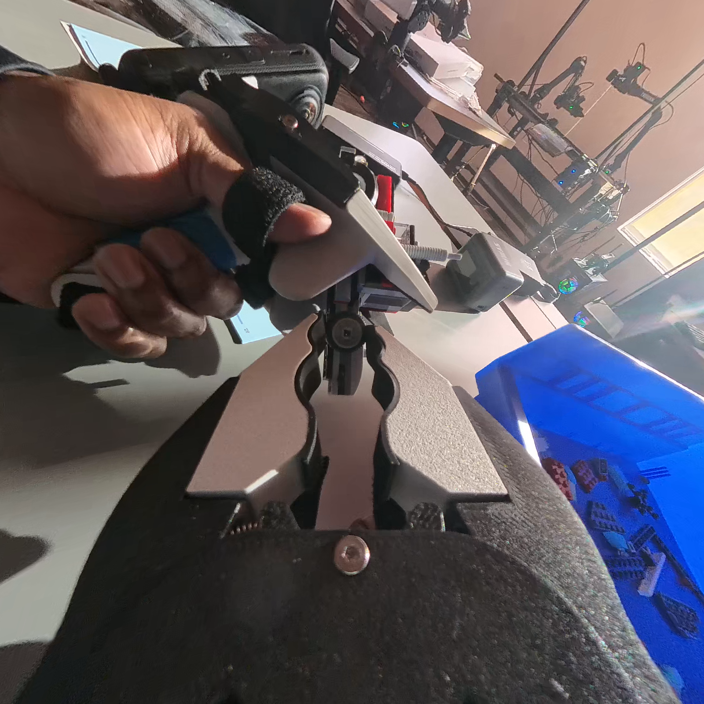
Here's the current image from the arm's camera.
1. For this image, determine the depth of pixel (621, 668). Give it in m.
0.042
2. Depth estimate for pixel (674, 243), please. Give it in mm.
2526
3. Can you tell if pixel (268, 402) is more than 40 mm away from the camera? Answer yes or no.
yes
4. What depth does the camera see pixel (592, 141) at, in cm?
246.3
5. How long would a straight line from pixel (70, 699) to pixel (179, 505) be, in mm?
27
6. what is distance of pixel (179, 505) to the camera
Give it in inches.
2.4
